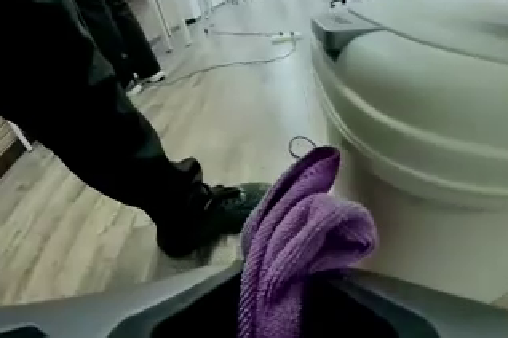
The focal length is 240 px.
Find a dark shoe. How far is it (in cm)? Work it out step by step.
Pixel: (219, 212)
Opposite edges: (203, 191), (222, 237)
Apparent size = sqrt((222 - 203)^2 + (237 - 191)^2) = 50 px
Physical size: about 10.8 cm
Depth = focal length * physical size / apparent size = 240 * 10.8 / 50 = 51.8 cm
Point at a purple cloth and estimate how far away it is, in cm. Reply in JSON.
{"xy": [301, 233], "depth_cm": 9.4}
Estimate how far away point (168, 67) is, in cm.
173.7
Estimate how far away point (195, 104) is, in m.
1.06
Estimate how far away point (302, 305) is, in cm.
8.7
